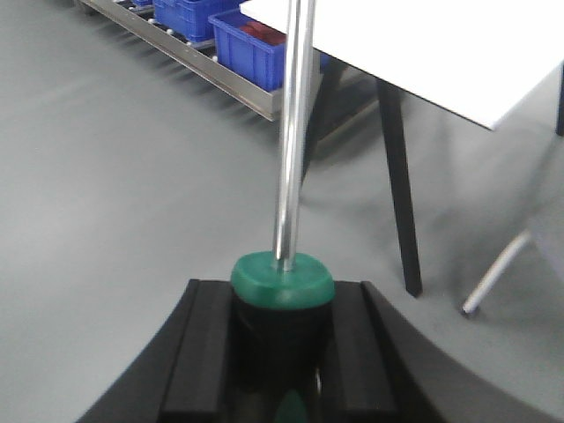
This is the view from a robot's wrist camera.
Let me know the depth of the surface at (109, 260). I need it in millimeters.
Around 1506 millimeters.
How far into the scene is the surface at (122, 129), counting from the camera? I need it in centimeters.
Around 199.8 centimeters.
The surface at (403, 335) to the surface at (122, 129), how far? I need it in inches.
Around 81.8 inches.
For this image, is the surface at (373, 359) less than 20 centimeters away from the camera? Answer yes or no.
Yes.
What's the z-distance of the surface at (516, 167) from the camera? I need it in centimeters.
Around 171.2 centimeters.
